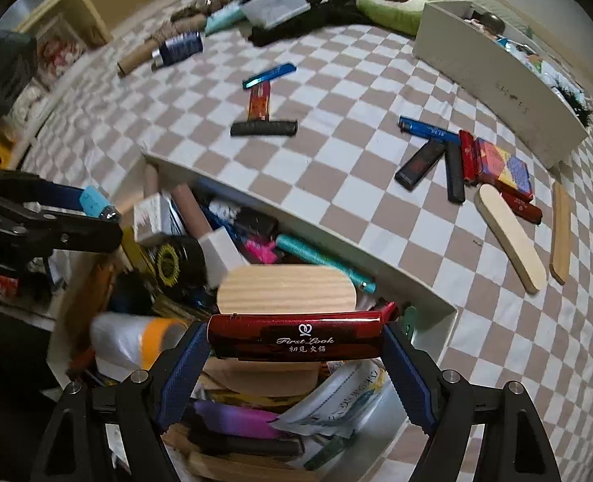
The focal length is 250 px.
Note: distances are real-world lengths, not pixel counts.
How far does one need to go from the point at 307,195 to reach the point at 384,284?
0.110 metres

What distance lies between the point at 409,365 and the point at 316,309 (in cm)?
8.5

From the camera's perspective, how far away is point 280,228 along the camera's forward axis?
7.86 inches

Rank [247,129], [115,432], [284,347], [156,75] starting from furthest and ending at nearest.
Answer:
[156,75]
[247,129]
[115,432]
[284,347]

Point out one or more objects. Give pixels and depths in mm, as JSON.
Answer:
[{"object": "dark red lighter", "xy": [299, 335], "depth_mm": 105}, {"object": "box", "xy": [284, 209], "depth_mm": 179}]

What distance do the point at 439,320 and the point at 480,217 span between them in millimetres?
138

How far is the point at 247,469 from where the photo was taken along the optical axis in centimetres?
12.7

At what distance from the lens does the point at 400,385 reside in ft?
0.256

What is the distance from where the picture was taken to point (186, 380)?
0.078 m

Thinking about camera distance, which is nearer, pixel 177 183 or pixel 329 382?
pixel 329 382

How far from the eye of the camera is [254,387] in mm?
149

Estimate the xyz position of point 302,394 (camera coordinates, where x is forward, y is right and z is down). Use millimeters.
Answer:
(148, 4, 103)

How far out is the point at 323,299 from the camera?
0.515 feet

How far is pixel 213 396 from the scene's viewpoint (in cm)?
15.9

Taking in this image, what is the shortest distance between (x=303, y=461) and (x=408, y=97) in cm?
42.5

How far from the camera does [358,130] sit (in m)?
0.262

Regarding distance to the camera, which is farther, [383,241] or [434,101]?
[434,101]

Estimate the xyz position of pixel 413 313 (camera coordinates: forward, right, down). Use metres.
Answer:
(0.168, 0.087, 0.053)
